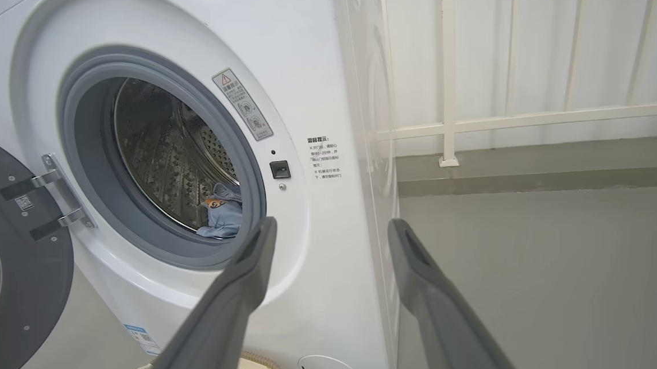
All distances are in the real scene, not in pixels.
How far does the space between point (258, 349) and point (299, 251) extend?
0.737 ft

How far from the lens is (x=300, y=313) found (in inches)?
15.56

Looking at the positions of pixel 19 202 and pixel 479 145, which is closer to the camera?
pixel 19 202

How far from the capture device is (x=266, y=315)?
1.362ft

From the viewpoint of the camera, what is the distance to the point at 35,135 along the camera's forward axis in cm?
39.1

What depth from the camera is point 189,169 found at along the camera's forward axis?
0.691 meters

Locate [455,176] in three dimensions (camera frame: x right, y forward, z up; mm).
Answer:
(439, 976, 27)

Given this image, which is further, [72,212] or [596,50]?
[596,50]

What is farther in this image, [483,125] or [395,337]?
[483,125]

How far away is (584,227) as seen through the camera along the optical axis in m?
0.747

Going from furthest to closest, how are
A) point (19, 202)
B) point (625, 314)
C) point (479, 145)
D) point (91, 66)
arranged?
point (479, 145) → point (625, 314) → point (19, 202) → point (91, 66)

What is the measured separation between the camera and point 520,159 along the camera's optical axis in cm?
98.9

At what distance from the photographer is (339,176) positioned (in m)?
0.288

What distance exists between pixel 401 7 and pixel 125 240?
96.2cm

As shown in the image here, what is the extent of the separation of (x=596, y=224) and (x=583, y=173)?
0.207m

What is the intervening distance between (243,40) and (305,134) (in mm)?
102

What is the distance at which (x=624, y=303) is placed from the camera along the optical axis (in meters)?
0.530

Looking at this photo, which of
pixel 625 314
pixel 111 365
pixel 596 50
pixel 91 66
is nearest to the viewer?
pixel 91 66

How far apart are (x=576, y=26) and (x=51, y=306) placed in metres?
1.389

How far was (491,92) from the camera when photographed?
926mm

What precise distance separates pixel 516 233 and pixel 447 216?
7.47 inches

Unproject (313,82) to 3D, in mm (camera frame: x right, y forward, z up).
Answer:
(-13, 252, 92)

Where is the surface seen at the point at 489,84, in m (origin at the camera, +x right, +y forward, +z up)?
(0.530, 0.917, 0.330)
